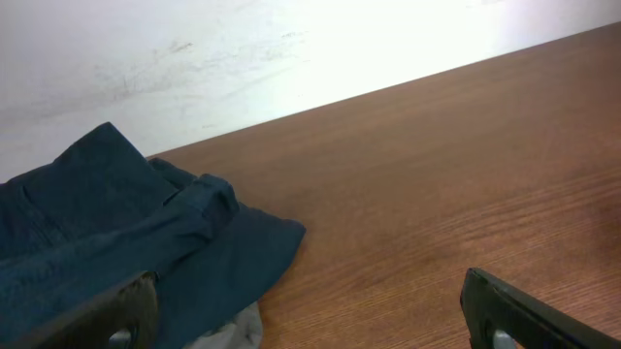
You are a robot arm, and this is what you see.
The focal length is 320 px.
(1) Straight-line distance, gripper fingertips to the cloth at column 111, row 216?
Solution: approx 255 mm
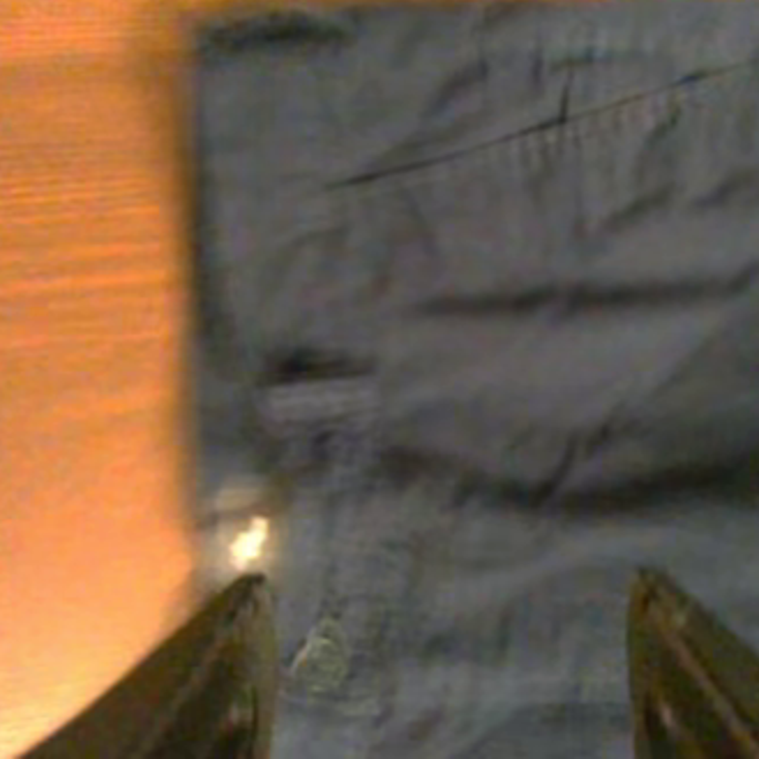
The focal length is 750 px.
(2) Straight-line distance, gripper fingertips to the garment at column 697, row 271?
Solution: approx 236 mm
